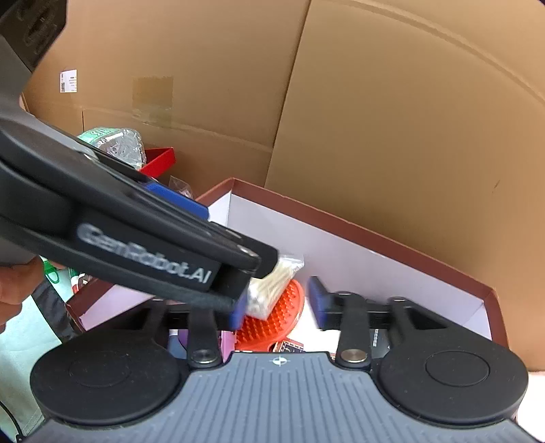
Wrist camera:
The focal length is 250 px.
In the comparison between the surface at x=383, y=283 and the surface at x=473, y=134, the closer to the camera is the surface at x=473, y=134.
In camera coordinates, the surface at x=118, y=68 has a depth of 23.8 cm.
The surface at x=367, y=138 is at a depth of 19.9 cm.
A straight line from the surface at x=367, y=138 to the surface at x=118, y=68 would be 31.2 cm long.
The camera is separated from the surface at x=256, y=10 by 17.1 cm.
Taking depth into account, the surface at x=256, y=10 and the surface at x=383, y=283 are 27.8 cm apart.
